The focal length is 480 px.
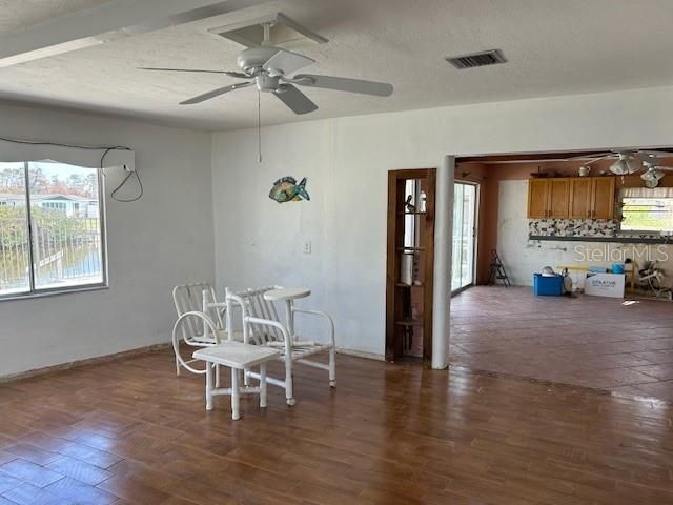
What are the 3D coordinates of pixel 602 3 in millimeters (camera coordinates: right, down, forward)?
(1146, -1074, 2090)

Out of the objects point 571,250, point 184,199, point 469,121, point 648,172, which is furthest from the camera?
point 571,250

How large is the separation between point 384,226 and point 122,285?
275cm

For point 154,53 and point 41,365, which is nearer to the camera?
point 154,53

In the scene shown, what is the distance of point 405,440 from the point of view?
312cm

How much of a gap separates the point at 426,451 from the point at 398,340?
6.11 ft

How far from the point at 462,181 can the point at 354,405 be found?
6.07 metres

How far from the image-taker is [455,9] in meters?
2.17

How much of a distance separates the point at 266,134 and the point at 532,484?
13.7 ft

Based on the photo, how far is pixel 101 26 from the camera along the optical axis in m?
2.15

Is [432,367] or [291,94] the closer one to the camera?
[291,94]

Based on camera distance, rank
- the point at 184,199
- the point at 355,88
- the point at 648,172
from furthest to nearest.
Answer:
the point at 648,172, the point at 184,199, the point at 355,88

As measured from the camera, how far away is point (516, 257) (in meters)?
9.66

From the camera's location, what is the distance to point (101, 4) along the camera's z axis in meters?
2.15

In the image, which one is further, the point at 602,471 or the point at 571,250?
the point at 571,250

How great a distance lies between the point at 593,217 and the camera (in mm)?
8789

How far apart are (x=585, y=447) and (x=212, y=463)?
2.28 metres

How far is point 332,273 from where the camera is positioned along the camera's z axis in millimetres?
5074

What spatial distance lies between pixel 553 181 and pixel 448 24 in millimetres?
7567

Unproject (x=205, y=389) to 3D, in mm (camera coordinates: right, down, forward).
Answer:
(-1079, 1131, 3988)

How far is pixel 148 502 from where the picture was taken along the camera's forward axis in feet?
8.05

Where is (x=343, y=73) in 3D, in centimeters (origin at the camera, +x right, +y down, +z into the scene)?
(4, -117, 316)

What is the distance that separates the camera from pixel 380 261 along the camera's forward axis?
4785mm
